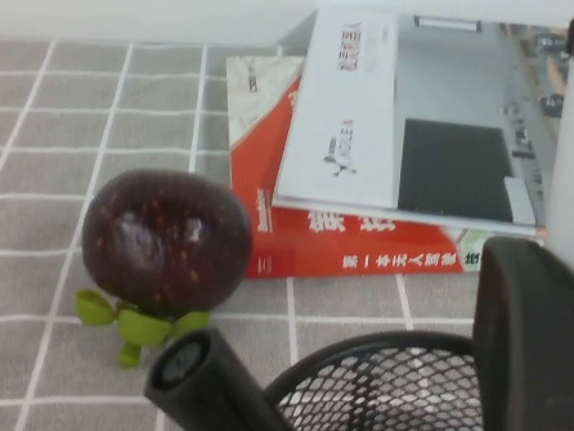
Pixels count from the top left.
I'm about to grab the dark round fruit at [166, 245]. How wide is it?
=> about 2.4 inches
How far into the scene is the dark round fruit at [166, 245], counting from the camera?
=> about 11.6 inches
